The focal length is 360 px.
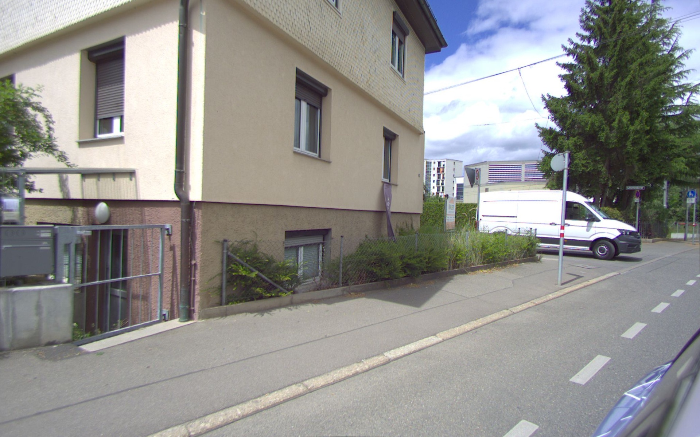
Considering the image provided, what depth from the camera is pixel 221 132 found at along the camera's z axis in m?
4.64

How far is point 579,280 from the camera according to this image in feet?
27.2

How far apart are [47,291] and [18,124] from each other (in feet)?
8.58

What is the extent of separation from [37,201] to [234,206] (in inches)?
169

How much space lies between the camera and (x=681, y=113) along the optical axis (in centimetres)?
2316

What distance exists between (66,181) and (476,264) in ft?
27.7

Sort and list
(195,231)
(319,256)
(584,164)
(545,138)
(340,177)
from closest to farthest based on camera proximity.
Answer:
(195,231) < (319,256) < (340,177) < (584,164) < (545,138)

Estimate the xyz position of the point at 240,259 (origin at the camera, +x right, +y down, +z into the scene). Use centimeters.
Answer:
(-141, 59, 489)

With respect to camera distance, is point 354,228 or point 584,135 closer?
point 354,228

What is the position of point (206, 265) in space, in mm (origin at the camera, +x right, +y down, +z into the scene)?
(-1734, 618, 4520)

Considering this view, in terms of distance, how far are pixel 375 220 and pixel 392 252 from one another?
2104mm

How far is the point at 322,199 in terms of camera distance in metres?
6.84

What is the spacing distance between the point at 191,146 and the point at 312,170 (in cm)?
243

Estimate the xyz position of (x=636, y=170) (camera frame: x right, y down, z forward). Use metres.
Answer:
(16.92, -2.47, 21.03)

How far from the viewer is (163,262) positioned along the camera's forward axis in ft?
15.7

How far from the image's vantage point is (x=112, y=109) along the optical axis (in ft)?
18.6

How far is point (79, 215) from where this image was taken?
5.82 m

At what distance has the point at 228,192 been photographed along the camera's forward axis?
4779mm

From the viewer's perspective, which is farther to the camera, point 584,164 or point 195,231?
point 584,164

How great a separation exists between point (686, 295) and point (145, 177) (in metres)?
9.86

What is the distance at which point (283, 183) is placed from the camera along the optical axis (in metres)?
5.77

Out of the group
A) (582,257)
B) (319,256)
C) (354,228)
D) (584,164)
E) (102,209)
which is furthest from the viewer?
(584,164)

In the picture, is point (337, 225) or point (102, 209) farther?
point (337, 225)
